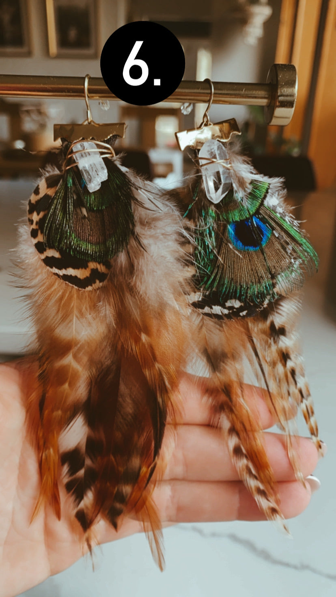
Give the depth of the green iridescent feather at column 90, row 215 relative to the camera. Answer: Around 14 centimeters.
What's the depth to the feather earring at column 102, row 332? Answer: I'd estimate 15 centimeters.
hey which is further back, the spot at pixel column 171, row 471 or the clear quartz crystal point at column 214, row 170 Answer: Farther: the spot at pixel column 171, row 471
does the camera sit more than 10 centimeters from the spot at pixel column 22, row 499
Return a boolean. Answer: True
